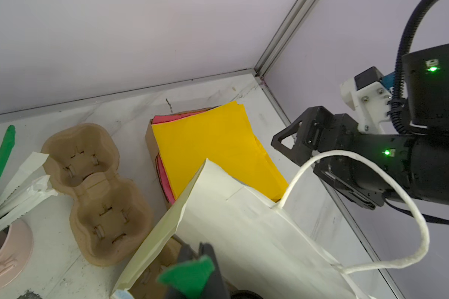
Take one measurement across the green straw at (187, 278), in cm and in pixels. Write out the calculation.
Actual span ≈ 1.3 cm
Edge pixels: (178, 290), (204, 256)
Span in pixels = √((204 − 178)² + (290 − 256)²) = 43 px
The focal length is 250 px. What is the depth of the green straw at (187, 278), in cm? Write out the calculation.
Depth = focal length × actual span / span in pixels = 250 × 1.3 / 43 = 7.6 cm
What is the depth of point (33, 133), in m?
0.451
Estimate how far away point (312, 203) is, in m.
0.552
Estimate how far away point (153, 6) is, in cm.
43.3
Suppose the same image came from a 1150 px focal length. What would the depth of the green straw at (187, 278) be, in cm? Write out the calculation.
Depth = focal length × actual span / span in pixels = 1150 × 1.3 / 43 = 34.8 cm
